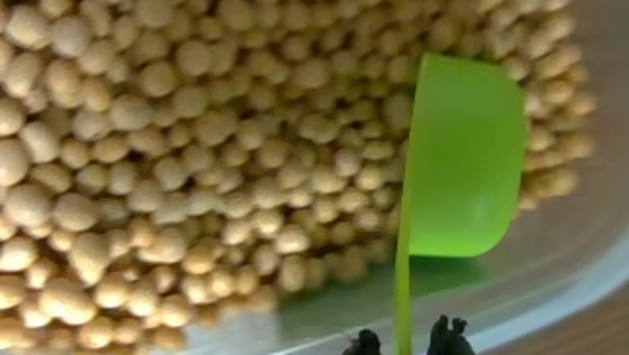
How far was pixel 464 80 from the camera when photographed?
126mm

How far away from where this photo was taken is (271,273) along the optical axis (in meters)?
0.139

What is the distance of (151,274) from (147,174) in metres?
0.020

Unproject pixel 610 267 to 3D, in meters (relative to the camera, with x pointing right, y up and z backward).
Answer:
(0.063, -0.019, -0.126)

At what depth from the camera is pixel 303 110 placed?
134mm

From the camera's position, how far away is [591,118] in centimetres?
13.9

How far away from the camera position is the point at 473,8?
0.450 ft

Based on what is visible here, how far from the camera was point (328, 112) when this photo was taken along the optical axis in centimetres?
13.5

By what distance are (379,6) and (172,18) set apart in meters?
0.043

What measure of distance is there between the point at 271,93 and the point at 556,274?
0.235ft

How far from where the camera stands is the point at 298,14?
0.130m

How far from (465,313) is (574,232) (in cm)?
3.1

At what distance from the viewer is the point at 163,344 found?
12.8 cm

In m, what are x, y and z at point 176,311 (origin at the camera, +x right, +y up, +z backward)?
(-0.027, -0.027, -0.131)

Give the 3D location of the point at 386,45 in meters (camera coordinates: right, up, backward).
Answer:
(0.016, 0.029, -0.135)

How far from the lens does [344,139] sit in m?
0.137

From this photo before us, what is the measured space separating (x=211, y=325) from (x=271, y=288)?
0.047 ft
